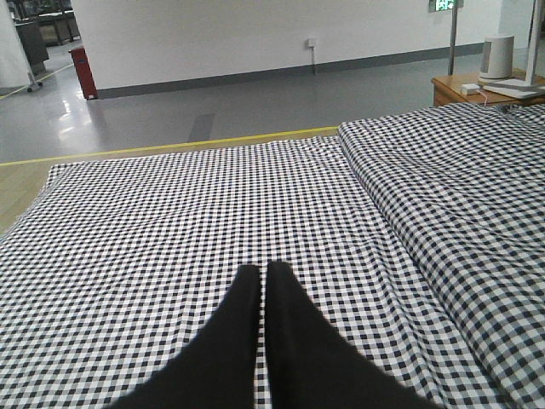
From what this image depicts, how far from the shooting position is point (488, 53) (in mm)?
1775

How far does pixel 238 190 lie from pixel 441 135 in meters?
0.581

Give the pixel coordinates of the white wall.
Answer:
(213,34)

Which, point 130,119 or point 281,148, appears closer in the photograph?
point 281,148

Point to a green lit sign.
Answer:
(445, 6)

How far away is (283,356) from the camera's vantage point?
0.082 meters

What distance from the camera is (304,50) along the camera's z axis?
439.6 centimetres

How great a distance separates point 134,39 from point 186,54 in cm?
53.1

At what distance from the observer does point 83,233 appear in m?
1.083

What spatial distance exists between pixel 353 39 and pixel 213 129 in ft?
6.642

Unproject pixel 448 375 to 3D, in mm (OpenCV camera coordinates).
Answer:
(259, 261, 592)

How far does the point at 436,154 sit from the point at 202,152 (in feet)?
2.573

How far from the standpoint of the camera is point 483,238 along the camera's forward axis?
734 millimetres

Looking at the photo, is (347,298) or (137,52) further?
(137,52)

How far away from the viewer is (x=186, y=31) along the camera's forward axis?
429.9cm

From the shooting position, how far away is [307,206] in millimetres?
1056

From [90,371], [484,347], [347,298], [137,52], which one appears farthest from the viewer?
[137,52]

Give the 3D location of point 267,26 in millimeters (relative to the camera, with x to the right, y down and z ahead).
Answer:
(64, -1622, 4290)

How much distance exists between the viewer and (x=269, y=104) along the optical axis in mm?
3673
